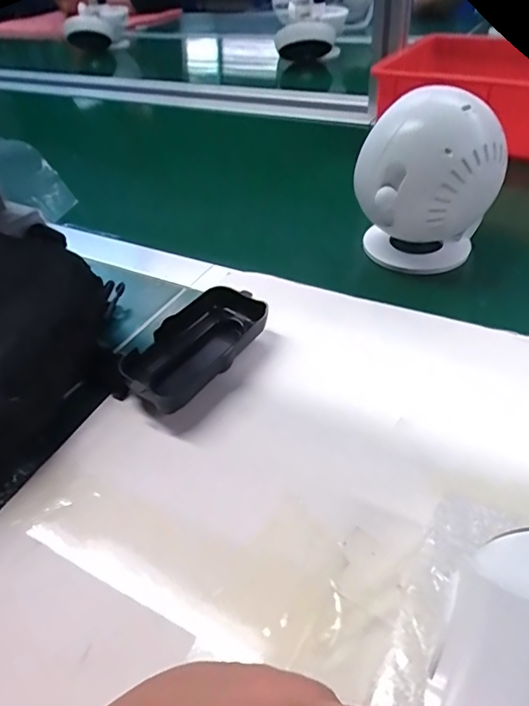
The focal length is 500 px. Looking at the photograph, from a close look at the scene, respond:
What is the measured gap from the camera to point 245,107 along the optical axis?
1.048 meters

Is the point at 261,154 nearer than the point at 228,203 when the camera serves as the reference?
Yes

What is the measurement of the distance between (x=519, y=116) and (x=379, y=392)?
39.9cm

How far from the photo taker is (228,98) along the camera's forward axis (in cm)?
102.0

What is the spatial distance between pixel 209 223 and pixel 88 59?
48.7cm

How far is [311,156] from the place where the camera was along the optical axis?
125.9cm

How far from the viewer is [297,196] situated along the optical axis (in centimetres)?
137.7

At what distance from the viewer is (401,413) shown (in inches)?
12.02

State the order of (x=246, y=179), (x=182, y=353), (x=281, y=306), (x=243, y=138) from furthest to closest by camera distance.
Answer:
(x=246, y=179)
(x=243, y=138)
(x=281, y=306)
(x=182, y=353)

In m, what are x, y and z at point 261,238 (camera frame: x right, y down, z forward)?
(-0.010, -0.338, 1.483)

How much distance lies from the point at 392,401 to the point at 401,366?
38 mm

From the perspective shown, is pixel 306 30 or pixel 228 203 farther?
pixel 228 203

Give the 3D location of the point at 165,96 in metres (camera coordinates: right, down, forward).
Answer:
(-0.182, -0.472, 0.919)

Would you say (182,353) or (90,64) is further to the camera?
(90,64)

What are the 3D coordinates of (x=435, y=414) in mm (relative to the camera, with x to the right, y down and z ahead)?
(104, 38, 304)

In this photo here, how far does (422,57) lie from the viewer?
664mm

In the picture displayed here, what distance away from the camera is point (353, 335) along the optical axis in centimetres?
37.2

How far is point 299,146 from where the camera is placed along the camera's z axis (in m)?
1.196

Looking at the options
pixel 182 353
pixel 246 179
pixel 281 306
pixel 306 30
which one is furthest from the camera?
pixel 246 179

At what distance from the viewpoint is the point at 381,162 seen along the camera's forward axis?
374 mm

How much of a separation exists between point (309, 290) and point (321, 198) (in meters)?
1.067

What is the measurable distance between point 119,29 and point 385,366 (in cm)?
122.0

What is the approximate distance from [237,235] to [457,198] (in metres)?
1.156
